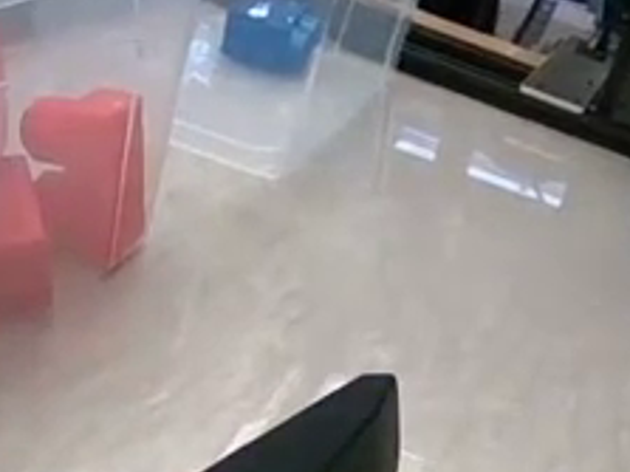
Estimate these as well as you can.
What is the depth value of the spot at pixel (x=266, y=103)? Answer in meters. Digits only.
0.473
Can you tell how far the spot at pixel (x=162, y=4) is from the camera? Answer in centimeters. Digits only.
34.2
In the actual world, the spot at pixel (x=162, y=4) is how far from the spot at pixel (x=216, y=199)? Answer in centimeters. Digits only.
13.8
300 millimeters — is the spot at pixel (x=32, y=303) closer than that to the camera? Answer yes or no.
No.
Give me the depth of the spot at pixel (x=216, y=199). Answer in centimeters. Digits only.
46.3
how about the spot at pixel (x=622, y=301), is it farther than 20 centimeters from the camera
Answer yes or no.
Yes.
